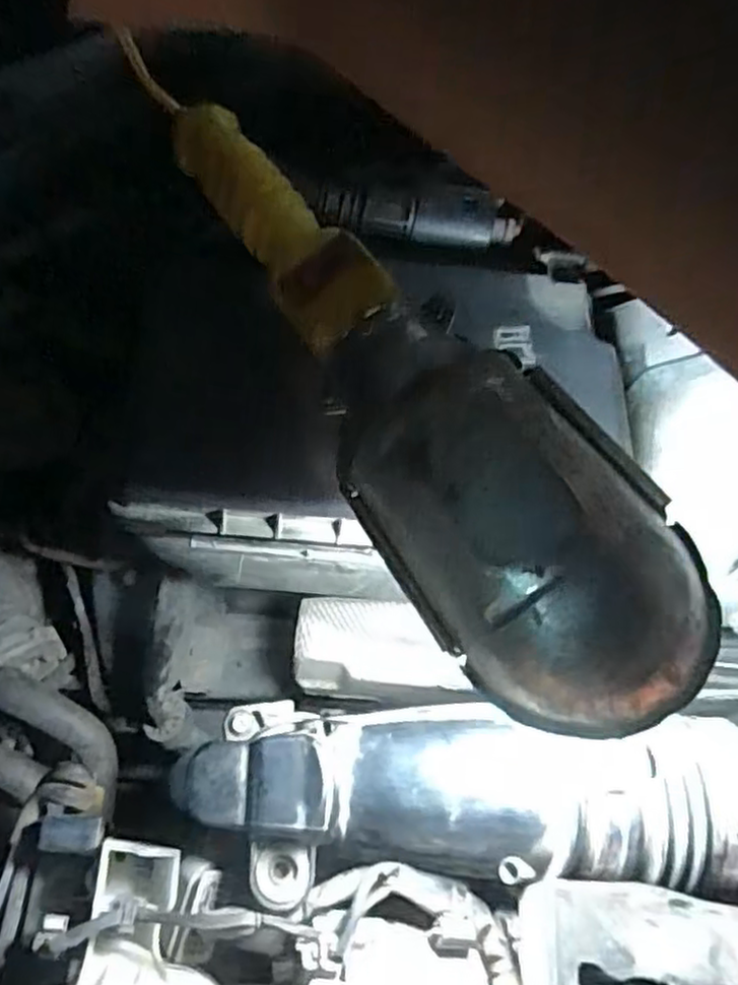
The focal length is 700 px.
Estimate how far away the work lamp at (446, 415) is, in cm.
26.4
